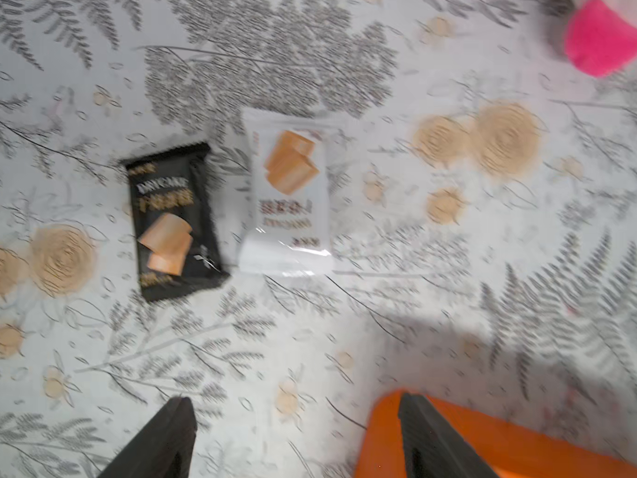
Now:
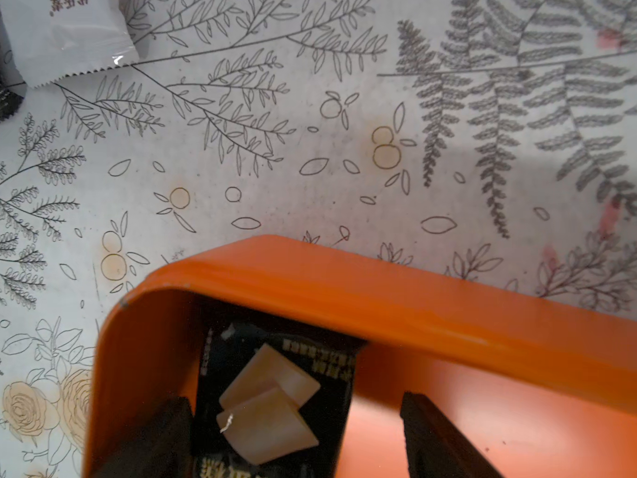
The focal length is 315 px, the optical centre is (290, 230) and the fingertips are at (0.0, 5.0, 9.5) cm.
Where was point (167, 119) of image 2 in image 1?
[342, 309]
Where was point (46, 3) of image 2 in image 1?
[289, 239]
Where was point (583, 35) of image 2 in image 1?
[560, 306]
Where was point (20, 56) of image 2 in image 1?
[245, 255]
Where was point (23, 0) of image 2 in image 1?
[271, 233]
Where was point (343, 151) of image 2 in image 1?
[448, 344]
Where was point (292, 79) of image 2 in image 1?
[424, 300]
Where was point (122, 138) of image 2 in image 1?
[307, 316]
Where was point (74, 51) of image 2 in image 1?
[294, 264]
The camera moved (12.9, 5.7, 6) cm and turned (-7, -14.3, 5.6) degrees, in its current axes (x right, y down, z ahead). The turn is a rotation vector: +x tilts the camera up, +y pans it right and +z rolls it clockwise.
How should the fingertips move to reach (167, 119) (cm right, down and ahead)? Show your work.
Same point in image 1: (342, 309)
Lens distortion: small
With the camera's turn undone = (342, 309) rotated by (7, 14.3, -5.6) degrees = (432, 264)
Shift in x = 432 − 167 = 265 px
Pixels from centre = 432 − 290 = 142 px
Depth = (focal length × move right − pixels from centre × move ahead) ÷ shift = (315 × 12.9 − 142 × 6) ÷ 265 = (4063.5 − 852) ÷ 265 = 3211.5 ÷ 265 = 12.1 cm
Right of the camera ≈ -4.8 cm
Down from the camera ≈ -4.0 cm
Offset = (right, down, depth) − fingertips = (-4.8, -4.0, 12.1) − (0.0, 5.0, 9.5) = (-4.8, -9.0, 2.6) cm
Would closing now pinch that exact spot? no
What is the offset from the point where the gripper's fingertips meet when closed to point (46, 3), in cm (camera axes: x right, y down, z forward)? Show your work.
Same point in image 1: (289, 239)
Lens distortion: small
With the camera's turn undone = (289, 239) rotated by (7, 14.3, -5.6) degrees = (368, 196)
Shift in x = 368 − 46 = 322 px
Pixels from centre = 368 − 290 = 78 px
Depth = (focal length × move right − pixels from centre × move ahead) ÷ shift = (315 × 12.9 − 78 × 6) ÷ 322 = (4063.5 − 468) ÷ 322 = 3595.5 ÷ 322 = 11.2 cm
Right of the camera ≈ -8.8 cm
Down from the camera ≈ -7.6 cm
Offset = (right, down, depth) − fingertips = (-8.8, -7.6, 11.2) − (0.0, 5.0, 9.5) = (-8.8, -12.6, 1.7) cm
Would closing now pinch that exact spot? no
